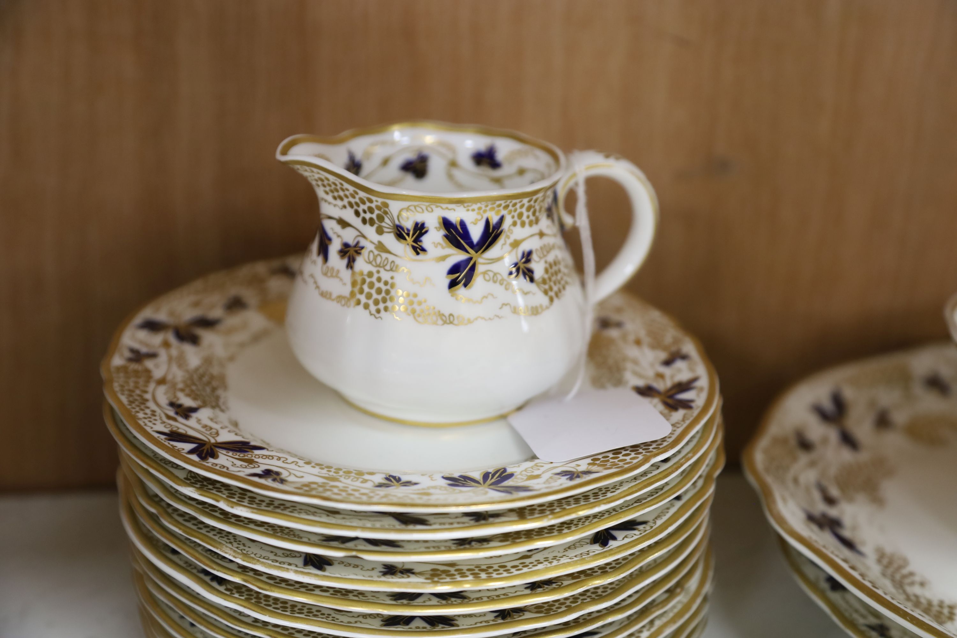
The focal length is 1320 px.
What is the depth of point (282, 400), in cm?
46.5
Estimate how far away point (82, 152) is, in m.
0.525
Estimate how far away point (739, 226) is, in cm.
57.3
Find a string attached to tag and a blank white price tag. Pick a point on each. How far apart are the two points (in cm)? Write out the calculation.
String attached to tag: at (586, 268), depth: about 47.5 cm
Blank white price tag: at (587, 424), depth: about 43.8 cm
Gap in the image plane: about 5.3 cm
Depth gap = 47.5 - 43.8 = 3.7 cm
Straight-line distance = sqrt(gap in the image plane^2 + depth gap^2) = sqrt(5.3^2 + 3.7^2) = 6.5 cm
